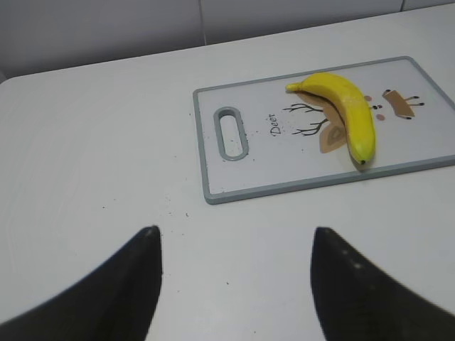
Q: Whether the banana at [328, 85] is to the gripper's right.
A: Yes
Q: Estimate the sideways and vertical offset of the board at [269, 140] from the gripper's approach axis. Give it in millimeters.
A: Shift 50 mm to the right and 71 mm down.
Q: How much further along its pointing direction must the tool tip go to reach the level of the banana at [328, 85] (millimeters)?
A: Something like 409 mm.
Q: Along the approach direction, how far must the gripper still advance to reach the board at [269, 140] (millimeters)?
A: About 362 mm, forward only.
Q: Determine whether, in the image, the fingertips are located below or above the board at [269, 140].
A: In the image, the fingertips are below the board at [269, 140].
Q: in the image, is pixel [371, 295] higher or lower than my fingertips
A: In the image, pixel [371, 295] appears lower than the fingertips.
